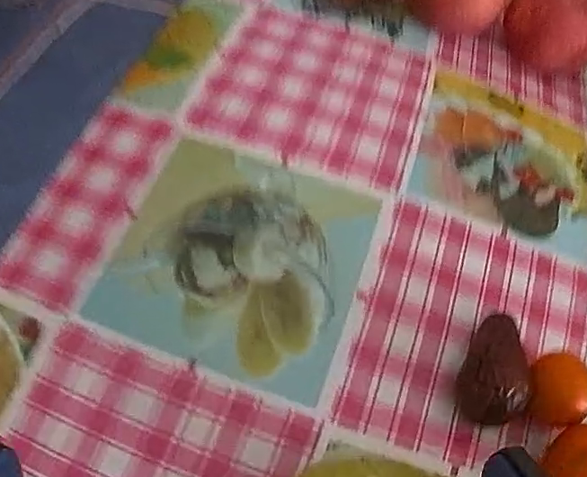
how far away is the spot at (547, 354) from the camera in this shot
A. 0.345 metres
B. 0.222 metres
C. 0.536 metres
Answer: B
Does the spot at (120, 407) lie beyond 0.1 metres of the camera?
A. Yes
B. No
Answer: A
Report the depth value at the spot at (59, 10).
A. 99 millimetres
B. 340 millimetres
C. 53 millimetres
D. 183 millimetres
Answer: B
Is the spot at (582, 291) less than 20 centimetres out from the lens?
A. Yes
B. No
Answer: B
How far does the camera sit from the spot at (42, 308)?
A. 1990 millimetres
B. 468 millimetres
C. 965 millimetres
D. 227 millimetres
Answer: D
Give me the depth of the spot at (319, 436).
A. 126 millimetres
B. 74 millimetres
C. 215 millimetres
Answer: C
